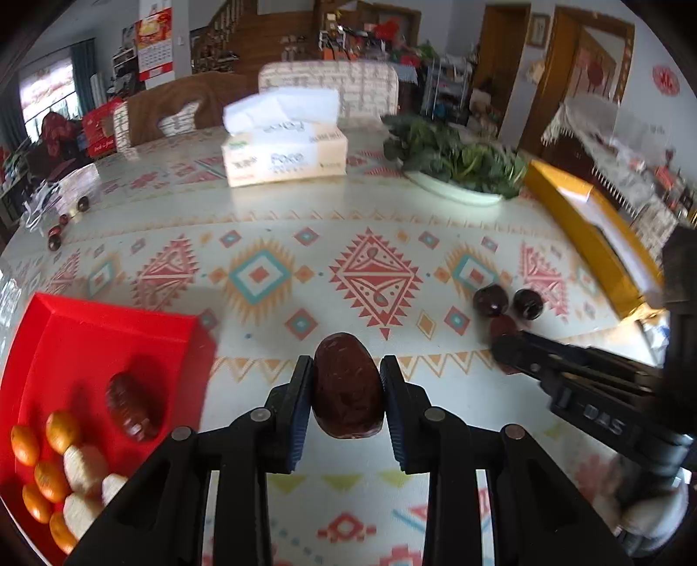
measured depth of the surface at (266, 366): 15.8 cm
farther-by the surface at (499, 132) vs the surface at (136, 314): 218.3 cm
which farther the surface at (196, 336) or the surface at (368, 104): the surface at (368, 104)
